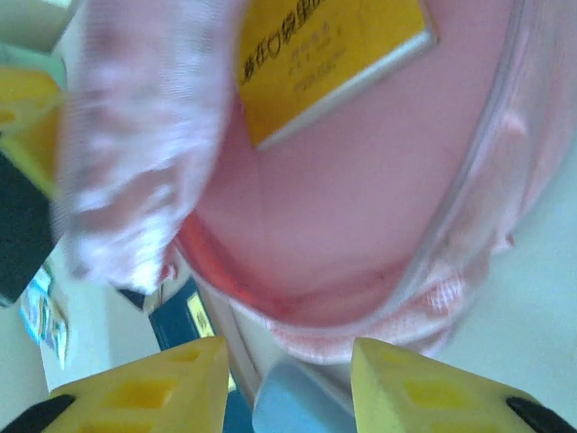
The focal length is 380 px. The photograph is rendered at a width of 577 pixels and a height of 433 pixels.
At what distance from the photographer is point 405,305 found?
0.649 ft

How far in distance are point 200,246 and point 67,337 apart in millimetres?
440

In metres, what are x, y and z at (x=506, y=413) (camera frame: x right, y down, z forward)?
(0.034, 0.031, 0.060)

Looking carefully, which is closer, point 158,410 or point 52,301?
point 158,410

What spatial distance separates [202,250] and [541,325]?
0.750 feet

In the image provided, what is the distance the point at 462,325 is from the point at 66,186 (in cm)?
22.2

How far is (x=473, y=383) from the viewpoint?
0.069 m

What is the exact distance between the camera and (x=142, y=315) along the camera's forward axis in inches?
17.95

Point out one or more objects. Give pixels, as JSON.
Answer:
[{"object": "yellow book", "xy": [326, 43]}]

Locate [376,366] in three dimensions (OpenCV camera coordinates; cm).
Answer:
(1.7, 2.9, 7.5)

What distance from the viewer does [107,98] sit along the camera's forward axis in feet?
0.414

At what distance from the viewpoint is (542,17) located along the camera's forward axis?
0.503 feet

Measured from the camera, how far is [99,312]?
0.526m

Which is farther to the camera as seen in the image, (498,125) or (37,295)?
(37,295)

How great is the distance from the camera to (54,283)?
0.616m

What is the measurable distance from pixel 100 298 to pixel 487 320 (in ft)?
1.581

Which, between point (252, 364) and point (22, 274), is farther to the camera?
point (252, 364)

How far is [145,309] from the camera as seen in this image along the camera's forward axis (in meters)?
0.445
